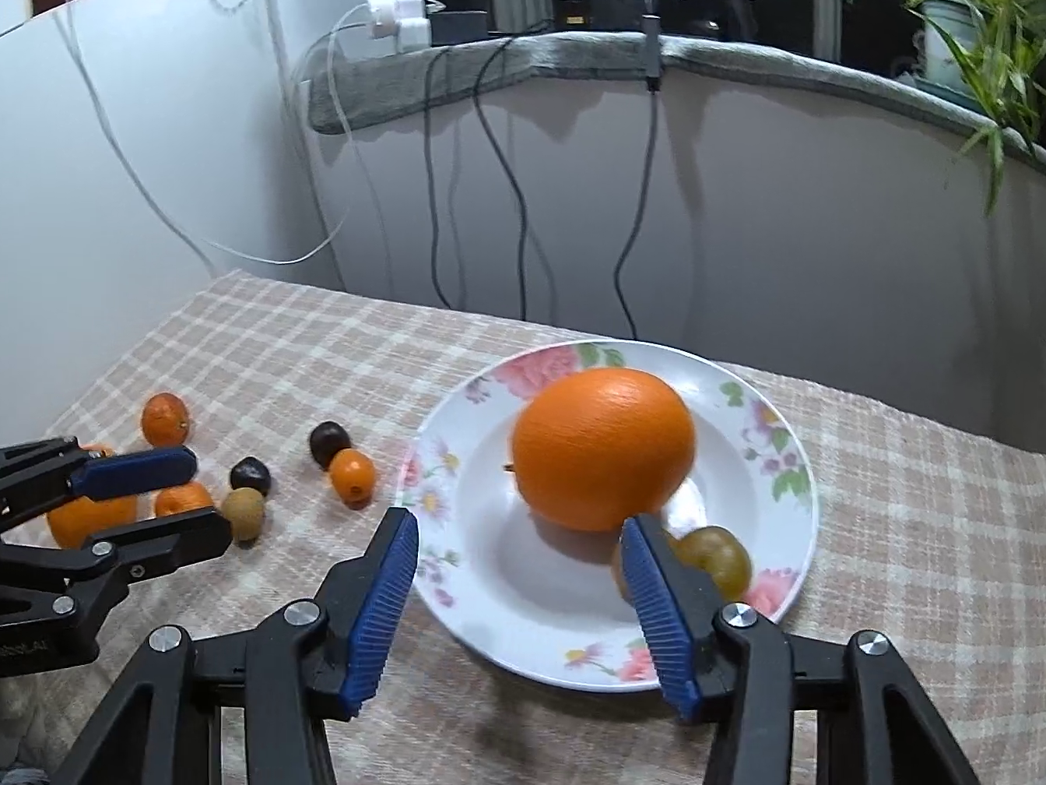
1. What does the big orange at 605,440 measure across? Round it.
7 cm
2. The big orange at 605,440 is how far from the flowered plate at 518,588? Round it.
7 cm
